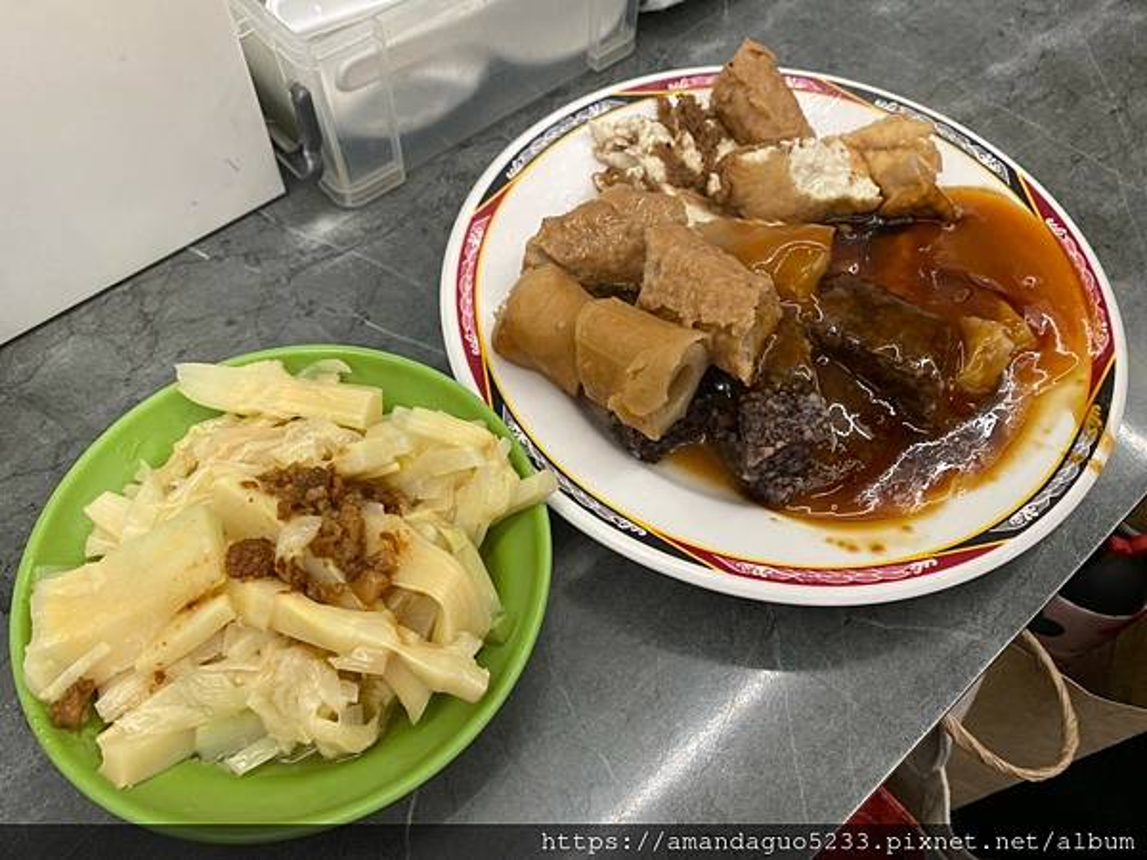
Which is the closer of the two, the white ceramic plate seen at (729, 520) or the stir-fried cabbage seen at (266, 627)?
stir-fried cabbage

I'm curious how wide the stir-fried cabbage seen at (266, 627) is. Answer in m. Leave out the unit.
0.123

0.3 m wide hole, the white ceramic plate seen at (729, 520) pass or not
yes

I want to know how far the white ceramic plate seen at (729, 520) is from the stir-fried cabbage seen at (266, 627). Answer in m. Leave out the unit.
0.157

